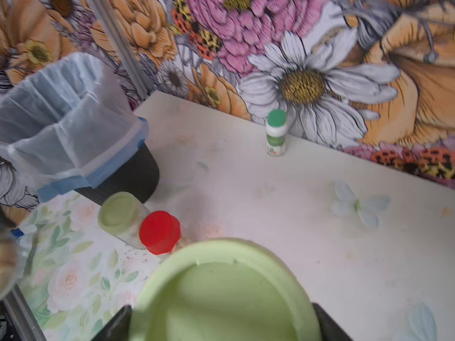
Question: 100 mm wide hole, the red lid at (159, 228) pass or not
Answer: Yes.

